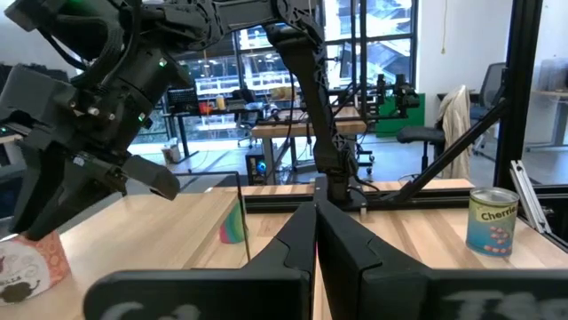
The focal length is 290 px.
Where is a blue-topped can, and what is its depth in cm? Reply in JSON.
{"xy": [493, 201], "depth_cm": 45.4}
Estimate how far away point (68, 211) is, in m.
0.257
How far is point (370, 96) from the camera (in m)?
2.670
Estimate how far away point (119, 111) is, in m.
0.267
